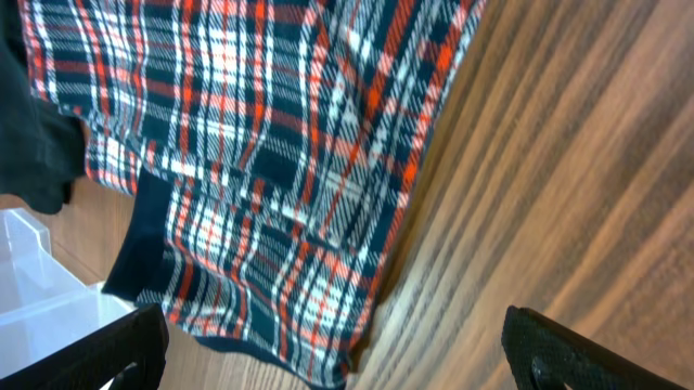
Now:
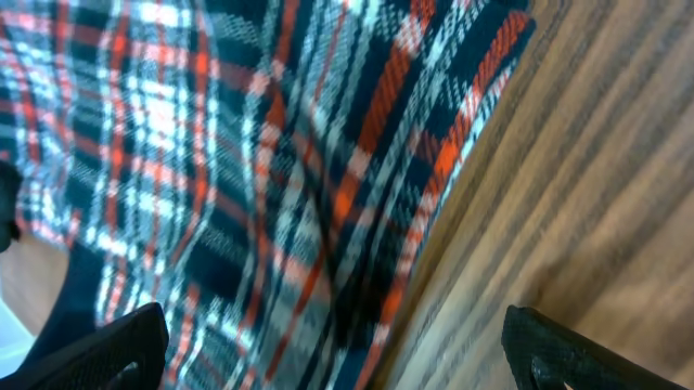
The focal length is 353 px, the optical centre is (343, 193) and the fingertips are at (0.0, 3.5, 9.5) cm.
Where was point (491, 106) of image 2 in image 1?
[474, 24]
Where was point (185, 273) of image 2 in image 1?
[252, 173]
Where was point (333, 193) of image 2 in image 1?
[366, 90]
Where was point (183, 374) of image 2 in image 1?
[244, 269]
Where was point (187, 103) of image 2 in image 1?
[246, 43]
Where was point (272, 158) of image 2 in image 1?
[321, 69]
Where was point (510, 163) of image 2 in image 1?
[491, 71]
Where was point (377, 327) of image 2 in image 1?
[400, 193]
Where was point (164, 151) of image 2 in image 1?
[227, 85]
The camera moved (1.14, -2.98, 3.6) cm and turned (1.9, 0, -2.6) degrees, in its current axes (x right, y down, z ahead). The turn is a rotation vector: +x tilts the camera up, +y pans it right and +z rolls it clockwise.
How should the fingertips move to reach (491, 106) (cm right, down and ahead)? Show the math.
Match in image 1: (474, 24)
Lens distortion: small
Corrected for the turn = (474, 24) rotated by (-1.9, 0, 2.6) degrees = (479, 44)
Parallax in y = 44 - 106 = -62 px
Pixels from centre = 44 - 193 = -149 px
Depth = (focal length · move down - pixels from centre · move ahead) / parallax = (353 · (-2.98) - (-149) · 3.6) / (-62) = (-1051.94 - (-536.4)) / (-62) = -515.54 / (-62) = 8.3 cm
Right of the camera = (x - centre x) · depth / focal length = (491 - 343) · 8.3 / 353 = 3.5 cm
Down from the camera = (y - centre y) · depth / focal length = (106 - 193) · 8.3 / 353 = -2.0 cm
From the fingertips = (right, down, depth) - fingertips = (3.5, -2.0, 8.3) - (0.0, 3.5, 9.5) = (3.5, -5.5, -1.2) cm
Between the fingers? no
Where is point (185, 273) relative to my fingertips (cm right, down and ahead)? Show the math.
Match in image 1: (252, 173)
Lens distortion: small
Corrected for the turn = (252, 173) rotated by (-1.9, 0, 2.6) degrees = (253, 181)
Parallax in y = 181 - 273 = -92 px
Pixels from centre = 181 - 193 = -12 px
Depth = (focal length · move down - pixels from centre · move ahead) / parallax = (353 · (-2.98) - (-12) · 3.6) / (-92) = (-1051.94 - (-43.2)) / (-92) = -1008.74 / (-92) = 11.0 cm
Right of the camera = (x - centre x) · depth / focal length = (185 - 343) · 11.0 / 353 = -4.9 cm
Down from the camera = (y - centre y) · depth / focal length = (273 - 193) · 11.0 / 353 = 2.5 cm
From the fingertips = (right, down, depth) - fingertips = (-4.9, 2.5, 11.0) - (0.0, 3.5, 9.5) = (-4.9, -1.0, 1.5) cm
Between the fingers? no
